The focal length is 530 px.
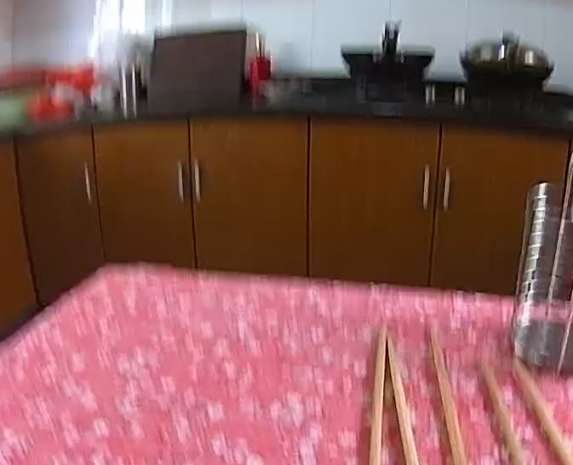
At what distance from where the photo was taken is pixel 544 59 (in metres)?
1.457

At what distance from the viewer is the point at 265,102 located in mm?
1589

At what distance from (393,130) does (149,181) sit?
774 millimetres

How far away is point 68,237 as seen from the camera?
179.9cm

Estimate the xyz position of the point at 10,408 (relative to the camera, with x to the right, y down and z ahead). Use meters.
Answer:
(-0.207, 0.114, 0.331)

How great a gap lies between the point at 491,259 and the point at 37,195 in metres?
1.574

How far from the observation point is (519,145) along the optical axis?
1.338 m

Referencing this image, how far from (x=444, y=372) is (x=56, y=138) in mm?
1696

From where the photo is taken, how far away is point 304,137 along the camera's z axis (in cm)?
149.2

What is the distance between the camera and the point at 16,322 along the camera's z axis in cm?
179.8

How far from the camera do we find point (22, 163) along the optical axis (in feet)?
5.814

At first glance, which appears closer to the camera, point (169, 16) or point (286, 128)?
point (286, 128)

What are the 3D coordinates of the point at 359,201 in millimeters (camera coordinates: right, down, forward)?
(207, -89, 1501)

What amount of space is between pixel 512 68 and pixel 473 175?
388 mm

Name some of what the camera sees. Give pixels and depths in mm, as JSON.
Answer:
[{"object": "red flowered tablecloth", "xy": [146, 416], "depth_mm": 326}]

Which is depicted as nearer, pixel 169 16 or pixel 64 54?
pixel 169 16

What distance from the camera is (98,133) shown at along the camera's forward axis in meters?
1.656

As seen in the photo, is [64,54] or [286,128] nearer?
[286,128]
